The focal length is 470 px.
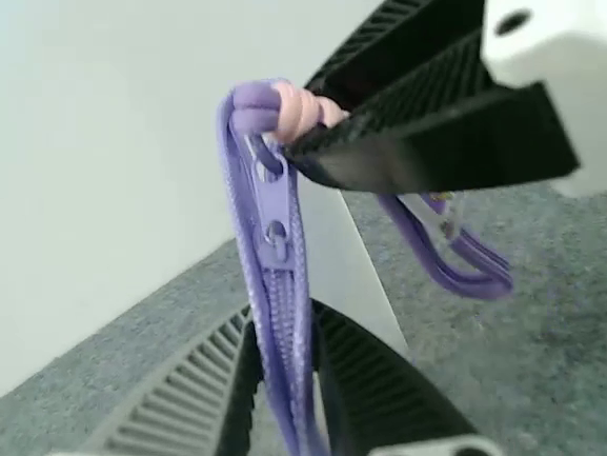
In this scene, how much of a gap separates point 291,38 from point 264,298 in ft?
1.626

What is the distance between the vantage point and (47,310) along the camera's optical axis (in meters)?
0.467

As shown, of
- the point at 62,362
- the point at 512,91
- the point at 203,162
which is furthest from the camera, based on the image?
the point at 203,162

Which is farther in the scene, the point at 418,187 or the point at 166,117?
the point at 166,117

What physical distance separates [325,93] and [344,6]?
514 mm

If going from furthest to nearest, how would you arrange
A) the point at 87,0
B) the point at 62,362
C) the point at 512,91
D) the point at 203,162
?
the point at 203,162 > the point at 62,362 > the point at 87,0 > the point at 512,91

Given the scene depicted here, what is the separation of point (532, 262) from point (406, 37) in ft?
0.988

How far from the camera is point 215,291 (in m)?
0.485

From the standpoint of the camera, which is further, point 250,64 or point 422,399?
point 250,64

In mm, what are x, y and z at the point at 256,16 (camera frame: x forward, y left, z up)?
(525, 52, 231)

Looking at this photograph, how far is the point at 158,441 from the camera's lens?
0.082 metres

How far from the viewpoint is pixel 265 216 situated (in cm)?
13.3

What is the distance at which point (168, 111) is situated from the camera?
49.3 cm

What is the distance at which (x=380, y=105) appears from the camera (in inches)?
4.14

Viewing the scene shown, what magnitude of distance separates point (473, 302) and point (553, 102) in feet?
0.995

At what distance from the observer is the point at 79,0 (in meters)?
0.426

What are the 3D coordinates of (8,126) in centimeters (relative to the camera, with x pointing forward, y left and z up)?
(41.7, 25.5, 8.8)

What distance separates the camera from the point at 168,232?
1.710 feet

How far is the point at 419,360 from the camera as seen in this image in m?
0.330

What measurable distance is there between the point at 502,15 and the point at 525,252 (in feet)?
1.127

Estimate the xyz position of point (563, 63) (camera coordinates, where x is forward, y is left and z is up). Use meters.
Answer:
(0.071, -0.039, 0.025)

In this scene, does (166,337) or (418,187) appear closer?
(418,187)

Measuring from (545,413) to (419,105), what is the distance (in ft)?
0.813
